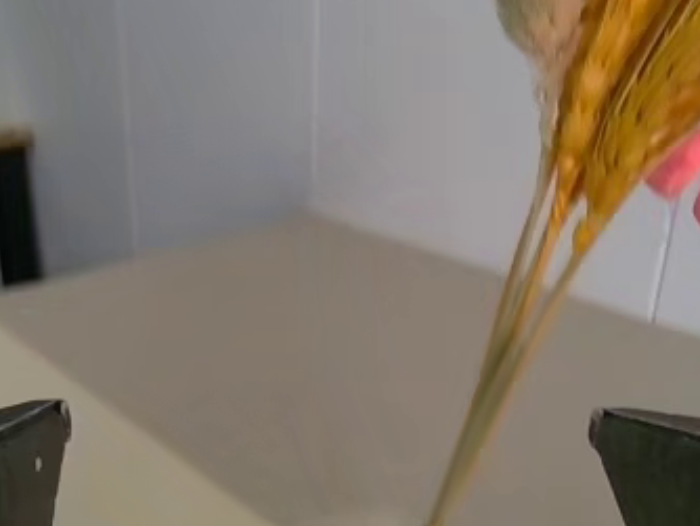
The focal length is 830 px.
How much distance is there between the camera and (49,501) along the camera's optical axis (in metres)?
0.091

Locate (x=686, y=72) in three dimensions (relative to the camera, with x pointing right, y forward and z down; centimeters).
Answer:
(6.2, 16.4, -3.5)

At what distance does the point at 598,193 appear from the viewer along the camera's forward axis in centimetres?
17.3

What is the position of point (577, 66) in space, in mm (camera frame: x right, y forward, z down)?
(43, 169, -38)

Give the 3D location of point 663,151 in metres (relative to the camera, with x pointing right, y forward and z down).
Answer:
(0.060, 0.170, -0.021)

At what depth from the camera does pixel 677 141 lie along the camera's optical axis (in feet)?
0.564

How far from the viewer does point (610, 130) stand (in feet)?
0.554

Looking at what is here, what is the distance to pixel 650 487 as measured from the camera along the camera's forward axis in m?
0.093

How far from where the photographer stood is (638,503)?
9.6 cm

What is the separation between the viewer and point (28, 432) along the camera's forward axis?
8.5 cm

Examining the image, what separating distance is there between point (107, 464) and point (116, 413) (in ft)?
0.201

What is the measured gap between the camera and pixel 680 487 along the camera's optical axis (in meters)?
0.087

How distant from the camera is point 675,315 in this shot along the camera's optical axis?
639mm
